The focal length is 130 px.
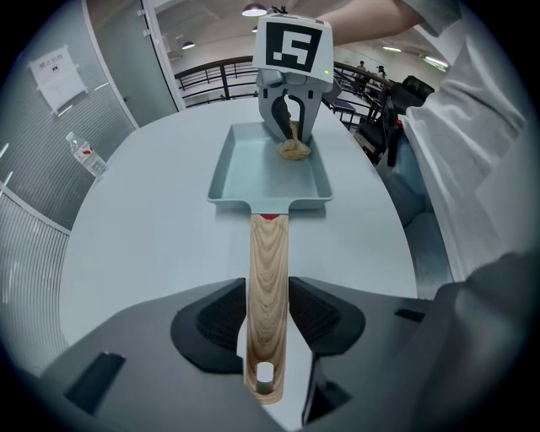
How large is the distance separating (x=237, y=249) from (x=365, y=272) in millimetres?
165

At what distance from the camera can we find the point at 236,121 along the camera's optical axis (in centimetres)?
28.0

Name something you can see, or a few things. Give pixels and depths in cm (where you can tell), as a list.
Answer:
- handle [267,279]: 10.3 cm
- scrubber [294,151]: 20.3 cm
- water bottle [85,154]

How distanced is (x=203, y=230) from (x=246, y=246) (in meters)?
0.063

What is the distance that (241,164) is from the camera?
210 mm

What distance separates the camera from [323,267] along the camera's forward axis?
136 mm

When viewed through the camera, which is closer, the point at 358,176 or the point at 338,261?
the point at 338,261

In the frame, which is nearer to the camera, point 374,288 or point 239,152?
point 374,288

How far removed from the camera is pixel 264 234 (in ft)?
0.373

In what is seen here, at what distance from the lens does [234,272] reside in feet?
0.444

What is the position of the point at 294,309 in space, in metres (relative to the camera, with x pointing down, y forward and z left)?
(0.075, 0.088, -0.022)

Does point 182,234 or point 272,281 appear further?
point 182,234

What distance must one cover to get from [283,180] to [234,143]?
135 mm

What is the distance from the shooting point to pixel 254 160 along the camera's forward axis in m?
0.214

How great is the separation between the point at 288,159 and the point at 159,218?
9.42 inches

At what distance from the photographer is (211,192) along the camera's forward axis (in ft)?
0.515

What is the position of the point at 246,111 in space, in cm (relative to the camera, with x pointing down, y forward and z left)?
(-30.8, 30.6, 5.7)

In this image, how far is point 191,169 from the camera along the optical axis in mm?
211
